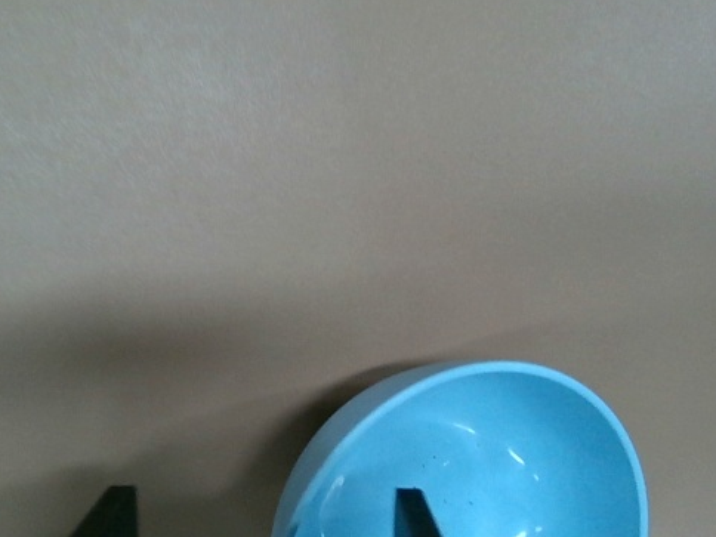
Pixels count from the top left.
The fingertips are 4.3 centimeters off the table.
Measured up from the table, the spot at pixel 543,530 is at 2.6 centimeters.
